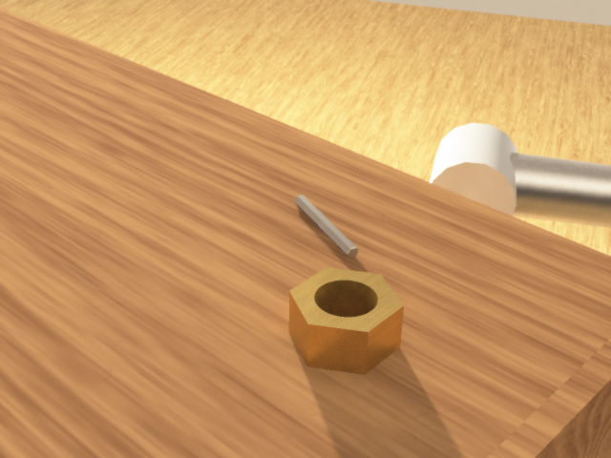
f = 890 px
When you look at this picture and think about how far things are from the camera, which would you say is nearer, the nut at 345,334 or the point at 228,81? Use a full sentence.
Looking at the nut at 345,334 and the point at 228,81, the camera sits closer to the nut at 345,334.

If I drew a straight line from the point at 451,157 to the nut at 345,334, how long would it be? Use a full sentence.
The nut at 345,334 lies at a distance from the point at 451,157 of about 52.4 centimetres.

From the camera, how far is the point at 535,47? Tell me briefly.
The point at 535,47 sits 437.0 centimetres from the camera.

Judging from the image, how far is the point at 371,285 from the point at 207,218? Use a full sentence.
The vector from the point at 371,285 to the point at 207,218 has a length of 9.4 centimetres.

Am I right that the point at 291,146 is closer to the camera than the point at 451,157, or not? Return a boolean.
true

How far off is the point at 371,285 from whoever took this picture? Use a full sentence.
From where the picture was taken, the point at 371,285 is about 29.0 centimetres away.

